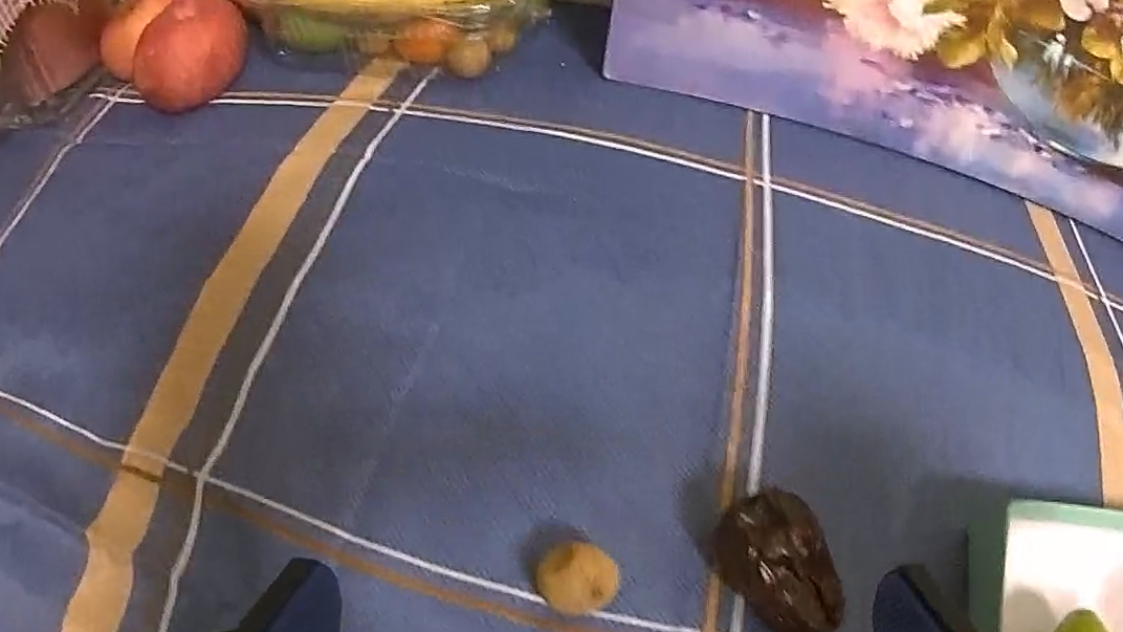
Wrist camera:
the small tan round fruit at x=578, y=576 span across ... 0.028 m
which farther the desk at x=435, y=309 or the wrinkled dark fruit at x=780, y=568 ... the desk
